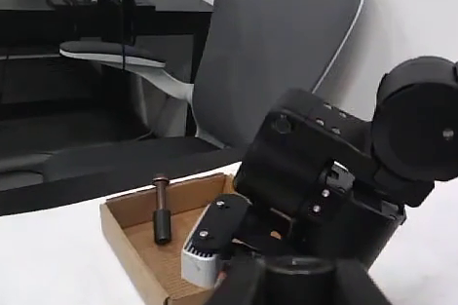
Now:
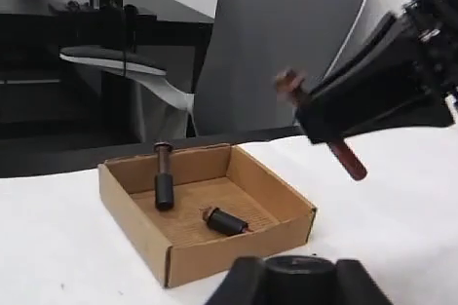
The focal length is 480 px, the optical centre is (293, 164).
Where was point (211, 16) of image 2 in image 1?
[210, 3]
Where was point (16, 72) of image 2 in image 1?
[15, 48]
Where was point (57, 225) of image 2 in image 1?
[62, 265]
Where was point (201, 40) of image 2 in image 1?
[200, 28]
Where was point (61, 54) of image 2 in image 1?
[61, 49]
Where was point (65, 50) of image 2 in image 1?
[64, 45]
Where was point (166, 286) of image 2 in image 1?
out of view
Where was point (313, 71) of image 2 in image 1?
[310, 73]
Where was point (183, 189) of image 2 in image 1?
[180, 219]
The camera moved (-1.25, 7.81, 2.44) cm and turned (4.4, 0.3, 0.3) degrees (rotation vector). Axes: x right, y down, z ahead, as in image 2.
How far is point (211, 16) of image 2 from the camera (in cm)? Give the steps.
Same point in image 1: (210, 3)
Lens distortion: small
Corrected for the turn = (210, 3) rotated by (-4.4, -0.3, -0.3) degrees = (209, 43)
Parallax in y = 43 − 16 = 27 px
Pixels from centre = 43 − 164 = -121 px
Depth = (focal length × move down − pixels from centre × move ahead) / parallax = (480 × 7.81 − (-121) × 2.44) / 27 = (3748.8 − (-295.24)) / 27 = 4044.04 / 27 = 149.8 cm
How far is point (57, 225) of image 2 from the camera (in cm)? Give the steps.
Same point in image 1: (62, 265)
Lens distortion: small
Corrected for the turn = (62, 265) rotated by (-4.4, -0.3, -0.3) degrees = (55, 306)
Parallax in y = 306 − 225 = 81 px
Pixels from centre = 306 − 164 = 142 px
Depth = (focal length × move down − pixels from centre × move ahead) / parallax = (480 × 7.81 − 142 × 2.44) / 81 = (3748.8 − 346.48) / 81 = 3402.32 / 81 = 42.0 cm
